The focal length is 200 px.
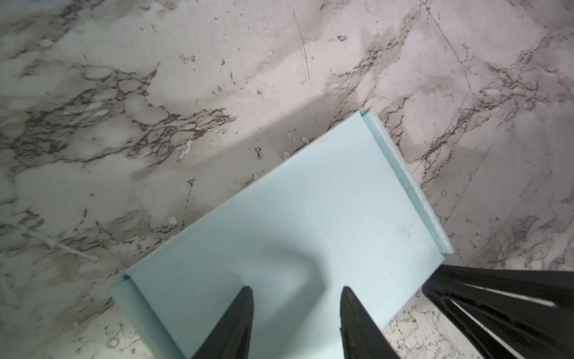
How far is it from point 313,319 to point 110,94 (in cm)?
17.3

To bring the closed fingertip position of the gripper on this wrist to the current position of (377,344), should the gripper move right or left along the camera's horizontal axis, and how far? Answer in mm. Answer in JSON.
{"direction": "right", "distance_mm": 26}

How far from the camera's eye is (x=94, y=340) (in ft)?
0.376

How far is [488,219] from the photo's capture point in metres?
0.190

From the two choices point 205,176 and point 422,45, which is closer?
point 205,176

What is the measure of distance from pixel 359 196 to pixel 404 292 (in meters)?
0.059

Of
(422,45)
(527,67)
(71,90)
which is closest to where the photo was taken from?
(71,90)

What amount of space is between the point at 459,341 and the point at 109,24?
1.129 feet

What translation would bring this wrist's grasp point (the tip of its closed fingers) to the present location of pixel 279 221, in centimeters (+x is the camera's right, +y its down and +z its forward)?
(-0.7, -3.3, 0.9)

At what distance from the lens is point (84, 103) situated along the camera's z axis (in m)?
0.123

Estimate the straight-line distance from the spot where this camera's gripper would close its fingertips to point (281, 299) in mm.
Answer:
10

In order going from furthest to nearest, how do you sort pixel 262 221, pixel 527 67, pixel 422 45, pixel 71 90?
pixel 527 67
pixel 422 45
pixel 71 90
pixel 262 221

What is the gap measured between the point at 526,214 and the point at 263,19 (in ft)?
0.980

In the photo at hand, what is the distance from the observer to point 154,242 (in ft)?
0.411

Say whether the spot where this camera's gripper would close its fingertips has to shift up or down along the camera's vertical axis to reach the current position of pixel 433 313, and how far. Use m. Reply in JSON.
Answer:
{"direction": "down", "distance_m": 0.050}

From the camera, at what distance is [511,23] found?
219 mm

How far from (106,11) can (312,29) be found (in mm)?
140

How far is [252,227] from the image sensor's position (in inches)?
3.94

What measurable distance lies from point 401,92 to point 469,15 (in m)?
0.122

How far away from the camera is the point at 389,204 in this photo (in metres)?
0.119

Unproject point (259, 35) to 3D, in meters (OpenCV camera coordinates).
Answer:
(-0.027, -0.105, 0.152)

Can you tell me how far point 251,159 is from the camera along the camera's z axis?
5.64 inches

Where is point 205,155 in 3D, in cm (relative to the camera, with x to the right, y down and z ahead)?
(-6.1, -1.8, 13.6)

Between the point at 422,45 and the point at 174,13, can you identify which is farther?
the point at 422,45

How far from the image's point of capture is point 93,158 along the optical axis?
0.399 ft

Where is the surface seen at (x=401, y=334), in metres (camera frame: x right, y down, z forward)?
(0.083, 0.111, 0.159)

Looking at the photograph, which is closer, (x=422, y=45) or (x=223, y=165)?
(x=223, y=165)
